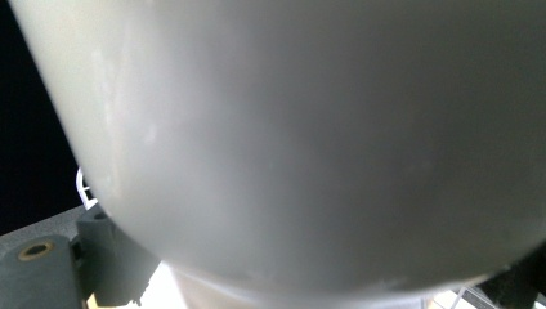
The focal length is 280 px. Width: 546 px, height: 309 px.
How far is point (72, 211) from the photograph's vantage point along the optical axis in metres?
1.148

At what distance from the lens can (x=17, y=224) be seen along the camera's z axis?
3.454 feet

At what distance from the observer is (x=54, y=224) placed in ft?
3.649

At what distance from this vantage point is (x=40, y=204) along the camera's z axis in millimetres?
1075
